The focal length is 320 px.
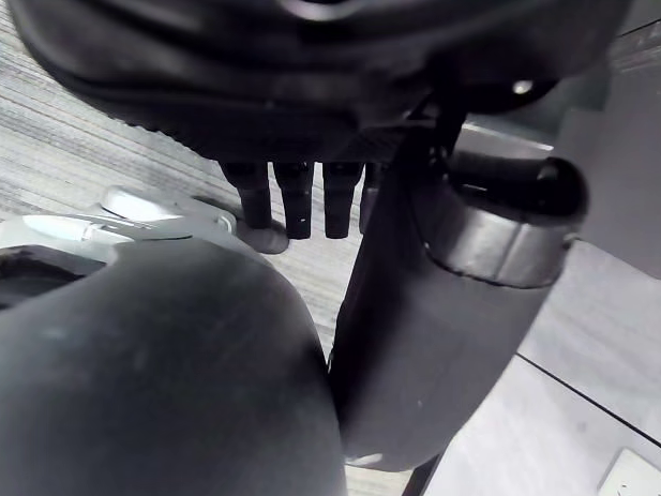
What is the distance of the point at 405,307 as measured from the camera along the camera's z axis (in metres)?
0.066

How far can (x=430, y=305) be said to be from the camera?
0.209ft

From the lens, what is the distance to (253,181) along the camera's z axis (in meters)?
0.153

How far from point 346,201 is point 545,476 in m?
0.663

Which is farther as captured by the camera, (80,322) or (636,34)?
(636,34)

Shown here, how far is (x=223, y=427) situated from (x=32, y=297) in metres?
0.076

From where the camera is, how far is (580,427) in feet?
1.681

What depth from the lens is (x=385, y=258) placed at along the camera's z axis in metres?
0.067

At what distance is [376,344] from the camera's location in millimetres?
75

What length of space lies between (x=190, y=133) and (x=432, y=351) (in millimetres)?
76

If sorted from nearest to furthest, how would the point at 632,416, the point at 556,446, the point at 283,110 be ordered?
the point at 283,110 < the point at 632,416 < the point at 556,446

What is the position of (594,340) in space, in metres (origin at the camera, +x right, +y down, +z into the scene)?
(0.472, 0.165, 0.550)

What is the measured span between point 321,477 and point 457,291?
0.176ft

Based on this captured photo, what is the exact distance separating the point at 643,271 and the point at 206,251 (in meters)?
0.693

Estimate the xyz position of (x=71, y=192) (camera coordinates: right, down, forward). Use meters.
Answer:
(-0.425, -0.091, 0.558)

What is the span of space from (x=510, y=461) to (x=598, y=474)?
166mm

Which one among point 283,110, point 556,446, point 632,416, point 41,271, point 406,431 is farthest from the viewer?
point 556,446

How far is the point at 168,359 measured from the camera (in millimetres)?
68

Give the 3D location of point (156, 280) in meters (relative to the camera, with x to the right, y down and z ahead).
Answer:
(-0.050, 0.009, 0.096)

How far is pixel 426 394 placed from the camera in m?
0.079

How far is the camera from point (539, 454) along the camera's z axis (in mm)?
556

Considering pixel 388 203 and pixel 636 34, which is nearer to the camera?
pixel 388 203
